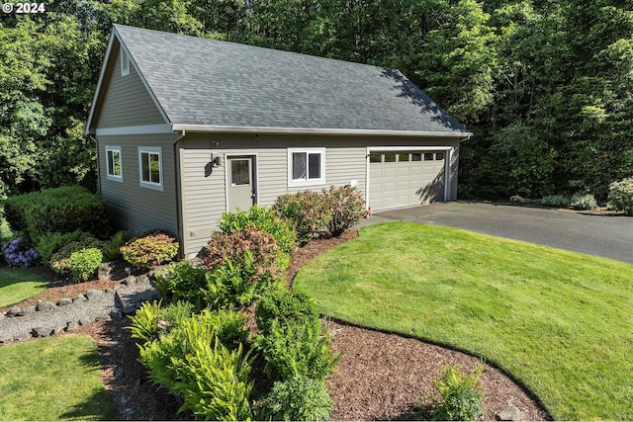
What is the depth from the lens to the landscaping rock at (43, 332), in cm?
682.0
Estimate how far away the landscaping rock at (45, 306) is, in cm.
784.2
